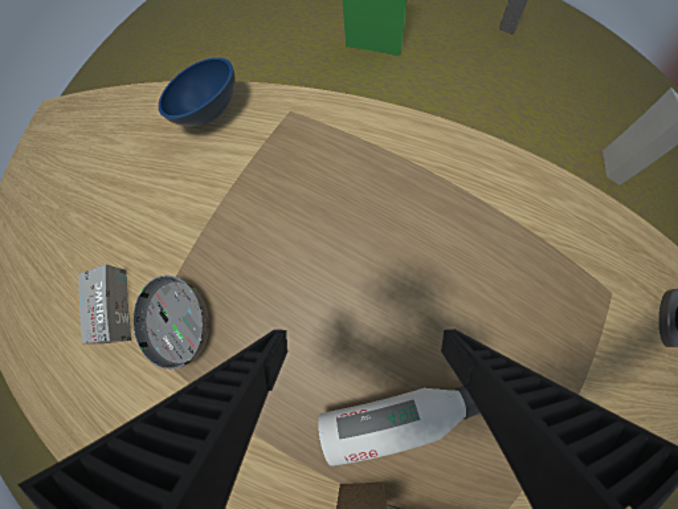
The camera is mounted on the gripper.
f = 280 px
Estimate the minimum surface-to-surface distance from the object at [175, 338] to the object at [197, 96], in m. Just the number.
0.179

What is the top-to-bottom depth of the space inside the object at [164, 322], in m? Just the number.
0.019

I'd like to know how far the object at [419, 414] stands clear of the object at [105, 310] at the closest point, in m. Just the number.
0.238

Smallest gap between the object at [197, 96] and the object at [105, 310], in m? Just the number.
0.186

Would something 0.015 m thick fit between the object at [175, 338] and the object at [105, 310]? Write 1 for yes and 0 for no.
1

